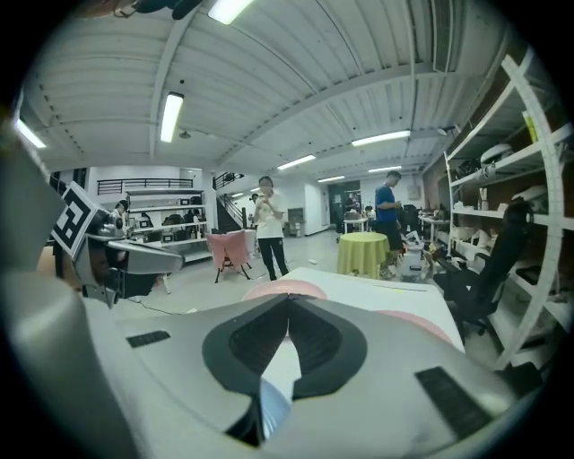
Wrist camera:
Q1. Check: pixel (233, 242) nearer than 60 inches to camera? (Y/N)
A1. N

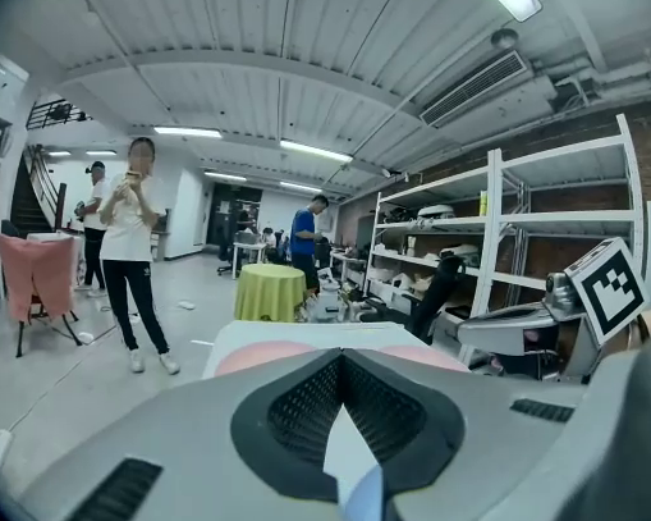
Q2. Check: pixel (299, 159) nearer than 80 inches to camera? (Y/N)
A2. N

